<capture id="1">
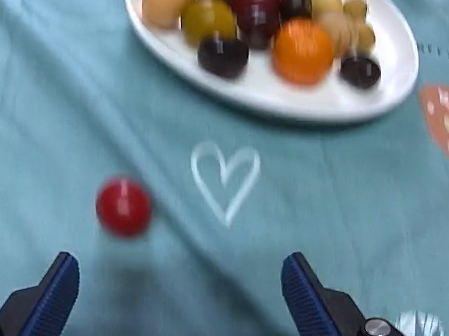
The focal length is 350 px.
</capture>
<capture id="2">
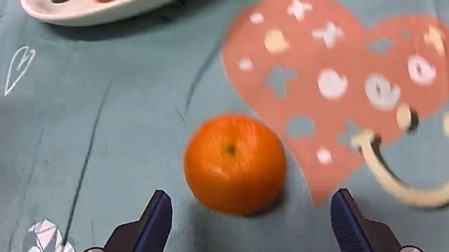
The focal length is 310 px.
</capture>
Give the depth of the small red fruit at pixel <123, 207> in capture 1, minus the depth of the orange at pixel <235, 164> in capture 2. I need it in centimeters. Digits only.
6.1
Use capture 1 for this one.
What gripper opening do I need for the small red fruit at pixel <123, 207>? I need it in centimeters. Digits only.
3.0
